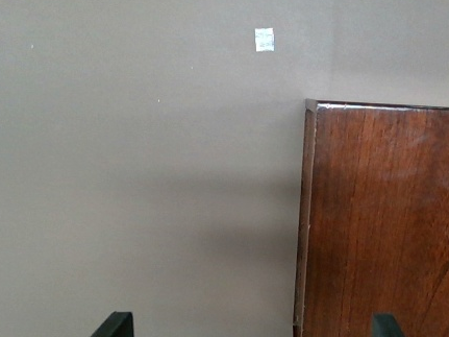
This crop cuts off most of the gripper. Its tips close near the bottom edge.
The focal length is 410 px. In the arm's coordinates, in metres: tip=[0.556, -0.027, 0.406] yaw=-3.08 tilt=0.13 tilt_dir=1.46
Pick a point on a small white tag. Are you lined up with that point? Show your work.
Small white tag: at (263, 34)
Where the gripper would land: (278, 156)
Error right in the picture ≈ -0.018 m
Error up in the picture ≈ 0.164 m
Picture right, in the arm's axes = (cos(yaw), sin(yaw)) = (cos(-3.08), sin(-3.08)) = (-0.998, -0.062)
Picture up, in the arm's axes = (-sin(yaw), cos(yaw)) = (0.062, -0.998)
Move = error right * picture right + error up * picture up = -0.018 * (-0.998, -0.062) + 0.164 * (0.062, -0.998) = (0.028, -0.163) m
Target = tip + move = (0.556, -0.027) + (0.028, -0.163) = (0.584, -0.190) m
Length of the move = sqrt(0.028^2 + (-0.163)^2) = 0.165 m
Lined up (within 0.02 m)? 0.165 >= 0.02, so no
